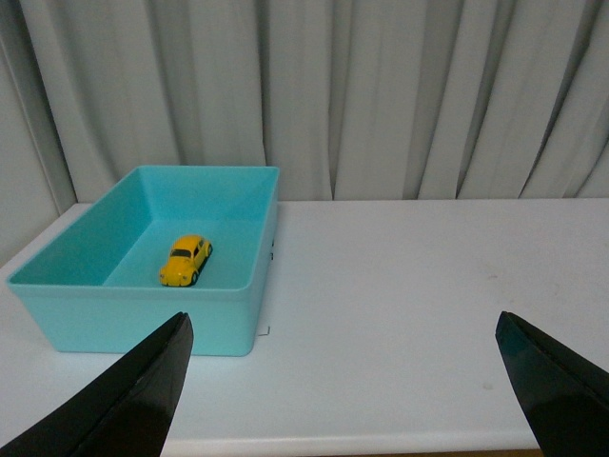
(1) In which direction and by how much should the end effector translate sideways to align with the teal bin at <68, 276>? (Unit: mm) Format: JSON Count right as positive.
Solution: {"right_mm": -284}
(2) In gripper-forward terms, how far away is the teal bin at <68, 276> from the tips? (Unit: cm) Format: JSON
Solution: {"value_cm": 28.0}
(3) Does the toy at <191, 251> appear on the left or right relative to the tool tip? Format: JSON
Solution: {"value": "left"}
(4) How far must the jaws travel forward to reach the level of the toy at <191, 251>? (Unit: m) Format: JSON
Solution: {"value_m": 0.343}
